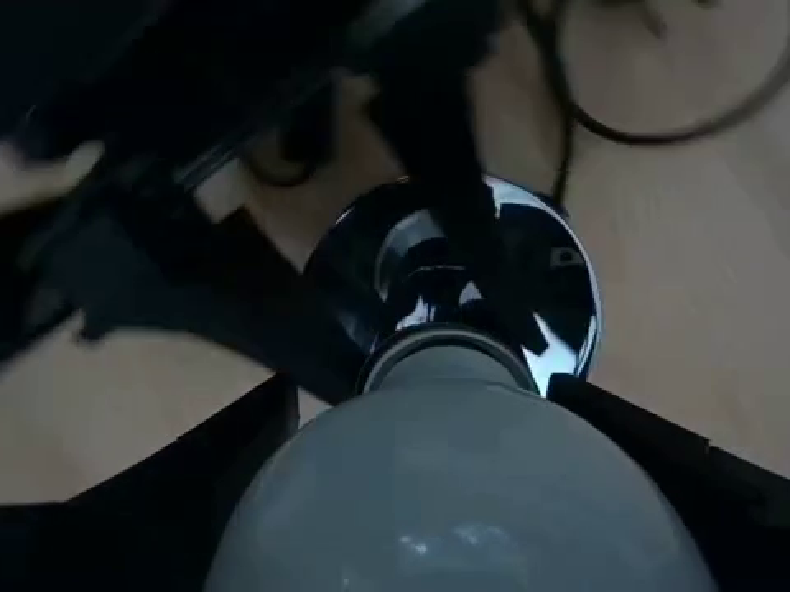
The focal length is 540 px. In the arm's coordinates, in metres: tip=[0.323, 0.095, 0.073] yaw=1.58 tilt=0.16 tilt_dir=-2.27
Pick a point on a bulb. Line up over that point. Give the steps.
Bulb: pixel (476, 479)
Going straight down, the gripper lands at: (431, 288)
Gap right in the image ≈ 0.007 m
Gap up in the image ≈ 0.014 m (measured in the arm's xy plane; from this camera angle, the point appears below the landing spot)
Image right, in the arm's axes = (cos(yaw), sin(yaw)) = (cos(1.58), sin(1.58)) = (-0.009, 1.000)
Image up, in the arm's axes = (-sin(yaw), cos(yaw)) = (-1.000, -0.009)
Move = gap right × image right + gap up × image up = 0.007 × (-0.009, 1.000) + 0.014 × (-1.000, -0.009) = (-0.014, 0.007) m
Goal = tip + move = (0.323, 0.095) + (-0.014, 0.007) = (0.309, 0.102) m
Length of the move = √((-0.014)² + 0.007²) = 0.016 m
Lined up already (within 0.02 m)? 0.016 < 0.02, so yes
